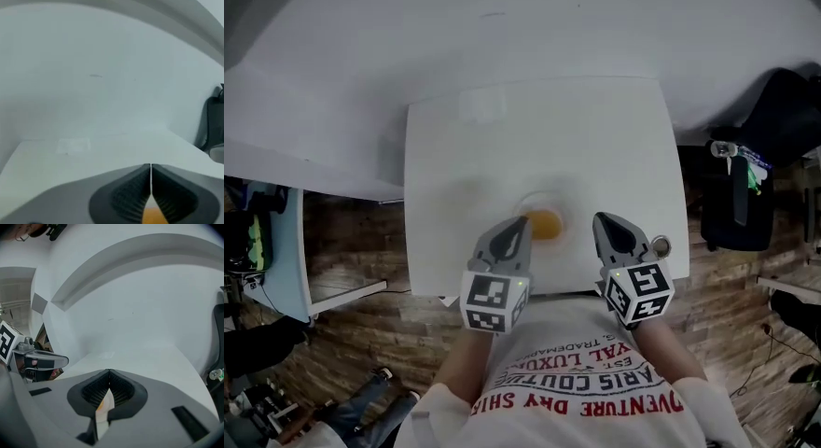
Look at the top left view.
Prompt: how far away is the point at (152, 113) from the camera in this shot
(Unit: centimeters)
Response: Around 55.2cm.

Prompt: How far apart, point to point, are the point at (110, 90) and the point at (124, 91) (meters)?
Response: Around 0.064m.

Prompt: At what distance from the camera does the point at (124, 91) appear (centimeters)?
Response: Around 48.2cm.

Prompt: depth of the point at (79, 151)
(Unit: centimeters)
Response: Around 42.1cm.

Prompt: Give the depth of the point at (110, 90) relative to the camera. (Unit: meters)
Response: Around 0.467m.

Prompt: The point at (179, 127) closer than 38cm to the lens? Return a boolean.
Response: False

